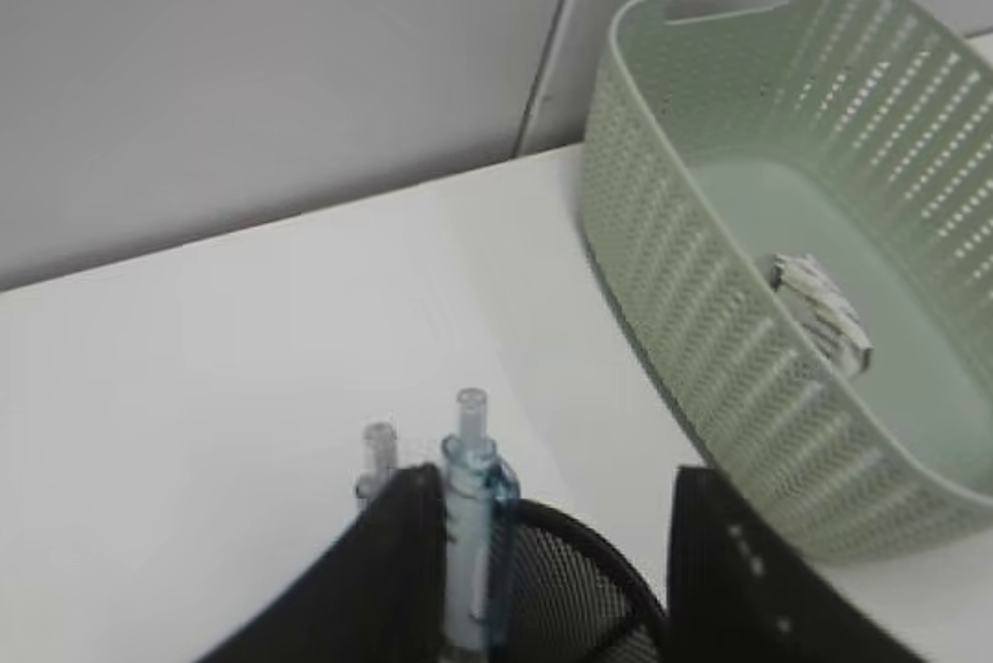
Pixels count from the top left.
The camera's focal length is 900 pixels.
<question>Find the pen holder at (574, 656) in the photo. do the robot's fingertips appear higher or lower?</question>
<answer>higher</answer>
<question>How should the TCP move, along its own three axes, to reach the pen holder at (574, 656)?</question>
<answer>right: 0.005 m; down: 0.066 m; forward: 0.048 m</answer>
